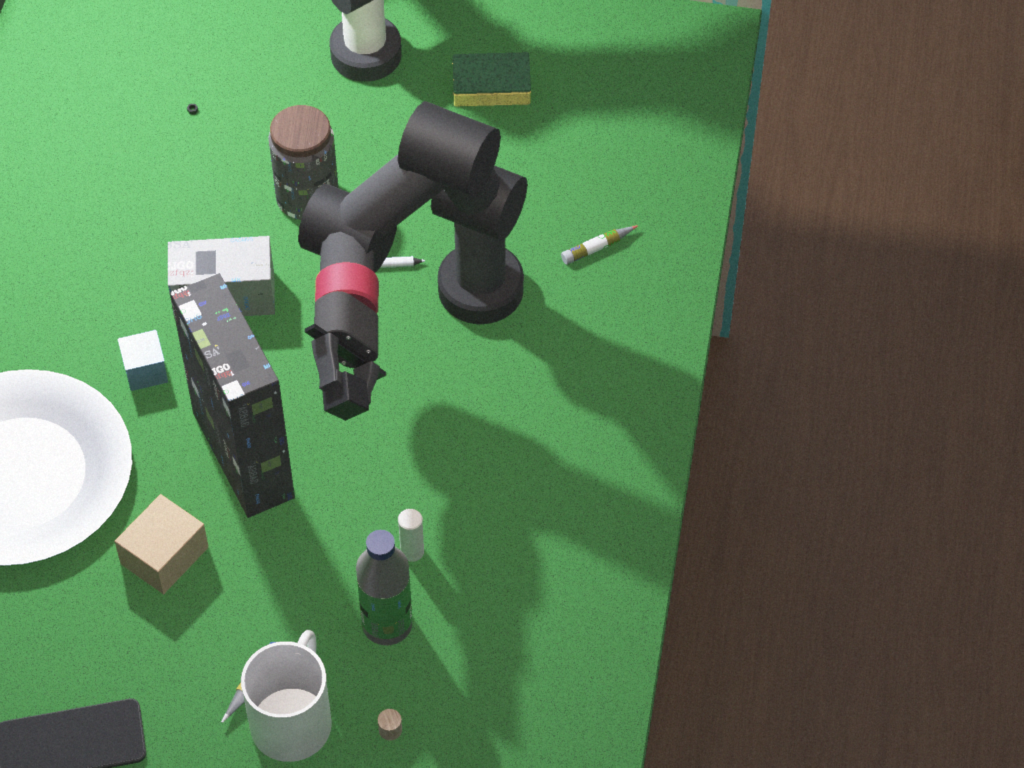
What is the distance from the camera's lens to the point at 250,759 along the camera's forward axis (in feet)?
8.872

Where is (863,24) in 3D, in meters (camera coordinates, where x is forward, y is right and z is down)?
(4.291, 0.599, -0.613)

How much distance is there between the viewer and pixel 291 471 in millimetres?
2838

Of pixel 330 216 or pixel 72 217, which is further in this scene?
pixel 72 217

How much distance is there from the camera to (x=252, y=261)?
9.792 ft

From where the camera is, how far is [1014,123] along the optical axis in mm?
4169

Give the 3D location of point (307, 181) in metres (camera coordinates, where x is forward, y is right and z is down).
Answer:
(3.040, -0.247, -0.245)

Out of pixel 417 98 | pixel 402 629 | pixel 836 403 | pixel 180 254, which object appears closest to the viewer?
pixel 402 629

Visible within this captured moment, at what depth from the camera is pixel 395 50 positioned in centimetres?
322.1

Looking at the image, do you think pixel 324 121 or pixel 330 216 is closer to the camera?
pixel 330 216

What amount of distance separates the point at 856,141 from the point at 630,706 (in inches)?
65.16

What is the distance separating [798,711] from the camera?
356.8 cm

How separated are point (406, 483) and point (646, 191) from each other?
1.691 feet

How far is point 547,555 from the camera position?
2845 mm

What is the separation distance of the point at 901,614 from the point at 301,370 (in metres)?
1.112

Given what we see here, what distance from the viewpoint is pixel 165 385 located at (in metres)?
2.973

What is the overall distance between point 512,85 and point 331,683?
0.854 m
